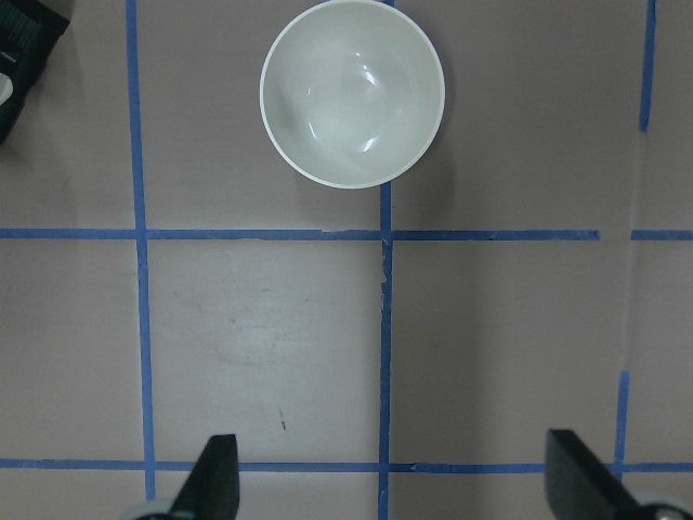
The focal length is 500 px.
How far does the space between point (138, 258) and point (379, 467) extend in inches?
12.62

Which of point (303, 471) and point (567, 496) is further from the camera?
point (303, 471)

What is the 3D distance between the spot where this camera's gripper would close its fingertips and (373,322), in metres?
0.338

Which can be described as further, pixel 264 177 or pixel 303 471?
pixel 303 471

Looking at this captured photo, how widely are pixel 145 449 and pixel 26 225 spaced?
251 mm

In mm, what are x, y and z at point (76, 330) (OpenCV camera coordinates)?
(-272, 69, 500)

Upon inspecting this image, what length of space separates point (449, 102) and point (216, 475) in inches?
16.81

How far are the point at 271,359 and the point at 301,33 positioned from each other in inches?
11.91

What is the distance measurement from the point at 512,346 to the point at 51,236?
466 millimetres

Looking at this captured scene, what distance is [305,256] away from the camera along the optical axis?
1.612 feet

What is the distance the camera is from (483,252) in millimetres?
490

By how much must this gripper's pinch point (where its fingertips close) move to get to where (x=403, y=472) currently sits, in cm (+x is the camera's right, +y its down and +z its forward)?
(4.3, 15.9, 35.5)

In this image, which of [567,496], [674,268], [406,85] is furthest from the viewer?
[674,268]

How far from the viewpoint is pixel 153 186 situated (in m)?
0.483

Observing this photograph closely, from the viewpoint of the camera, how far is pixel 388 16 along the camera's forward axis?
41.0 cm

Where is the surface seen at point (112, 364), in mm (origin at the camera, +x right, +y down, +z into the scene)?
(-238, 103, 504)

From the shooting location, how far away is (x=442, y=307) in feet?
1.628

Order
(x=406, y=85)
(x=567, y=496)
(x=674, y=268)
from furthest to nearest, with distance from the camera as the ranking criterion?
1. (x=674, y=268)
2. (x=406, y=85)
3. (x=567, y=496)

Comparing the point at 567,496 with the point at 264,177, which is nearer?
the point at 567,496

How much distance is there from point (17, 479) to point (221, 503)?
52.5 centimetres

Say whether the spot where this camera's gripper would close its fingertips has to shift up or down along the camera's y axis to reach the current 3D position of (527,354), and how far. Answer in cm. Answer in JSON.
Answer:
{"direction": "down", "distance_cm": 3.5}

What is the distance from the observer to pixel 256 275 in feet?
1.618

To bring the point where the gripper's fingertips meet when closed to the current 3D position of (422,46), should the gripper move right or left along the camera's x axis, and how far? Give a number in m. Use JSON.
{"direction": "right", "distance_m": 0.048}

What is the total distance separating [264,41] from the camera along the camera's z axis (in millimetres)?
471

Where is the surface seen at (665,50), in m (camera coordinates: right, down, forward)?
(0.296, -0.198, 0.468)

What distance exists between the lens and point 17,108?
1.520ft

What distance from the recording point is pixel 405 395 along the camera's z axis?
0.506 metres
